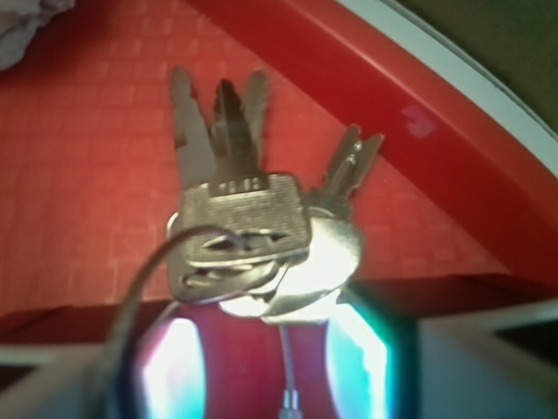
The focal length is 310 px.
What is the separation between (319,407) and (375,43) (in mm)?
85

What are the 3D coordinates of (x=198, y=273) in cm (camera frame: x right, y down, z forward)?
(-1.6, 1.3, 6.2)

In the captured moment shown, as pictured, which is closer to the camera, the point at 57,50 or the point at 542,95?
the point at 57,50

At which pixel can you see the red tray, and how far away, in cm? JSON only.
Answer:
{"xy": [75, 172], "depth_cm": 6.9}

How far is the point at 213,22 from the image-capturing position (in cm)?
8.9

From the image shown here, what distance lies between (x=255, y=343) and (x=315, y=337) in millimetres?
13

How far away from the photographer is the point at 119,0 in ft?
0.276

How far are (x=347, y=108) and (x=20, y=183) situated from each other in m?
0.083

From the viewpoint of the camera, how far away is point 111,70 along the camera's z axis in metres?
0.077

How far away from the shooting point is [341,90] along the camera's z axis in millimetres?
81

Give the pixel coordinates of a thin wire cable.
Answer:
[288, 370]

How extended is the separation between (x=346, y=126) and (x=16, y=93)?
0.286ft

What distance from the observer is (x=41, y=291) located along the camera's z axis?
6.2 cm

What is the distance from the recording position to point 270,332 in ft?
0.222

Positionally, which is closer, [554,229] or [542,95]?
[554,229]

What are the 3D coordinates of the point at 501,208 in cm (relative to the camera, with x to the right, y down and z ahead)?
(5.3, 0.0, 7.3)

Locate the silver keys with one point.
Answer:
(246, 229)

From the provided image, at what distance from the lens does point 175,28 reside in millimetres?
84

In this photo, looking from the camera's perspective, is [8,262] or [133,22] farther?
[133,22]

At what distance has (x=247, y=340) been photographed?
6.7cm
